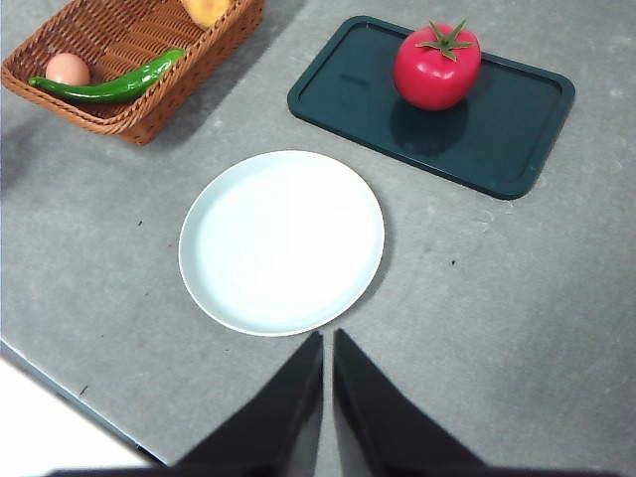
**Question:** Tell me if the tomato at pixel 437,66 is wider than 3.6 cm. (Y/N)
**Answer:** Y

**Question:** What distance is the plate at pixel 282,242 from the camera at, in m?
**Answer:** 0.413 m

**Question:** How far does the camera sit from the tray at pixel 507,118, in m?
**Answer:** 0.452 m

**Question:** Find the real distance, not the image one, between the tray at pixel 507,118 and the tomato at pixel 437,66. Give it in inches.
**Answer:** 3.8 in

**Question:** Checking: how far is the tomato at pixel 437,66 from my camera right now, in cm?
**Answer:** 41.3 cm

